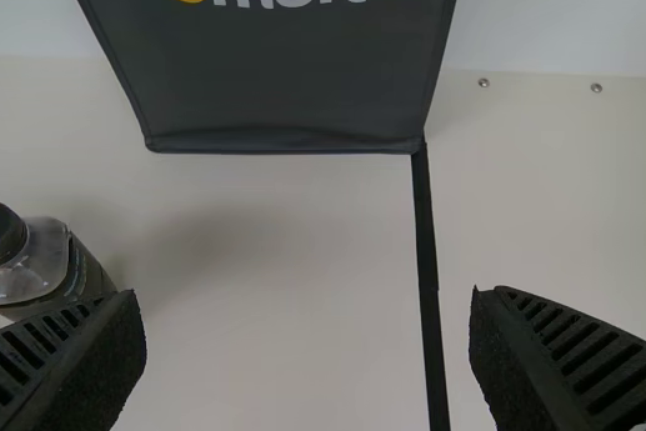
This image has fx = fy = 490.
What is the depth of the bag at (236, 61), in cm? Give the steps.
True size ~ 28.9 cm
Edges: (110, 61), (440, 61)
Apparent size = 440 - 110 = 330 px
Distance = focal length * true size / apparent size = 490 * 28.9 / 330 = 42.9 cm
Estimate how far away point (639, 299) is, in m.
0.480
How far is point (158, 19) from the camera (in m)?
0.379
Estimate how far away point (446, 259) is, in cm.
48.7
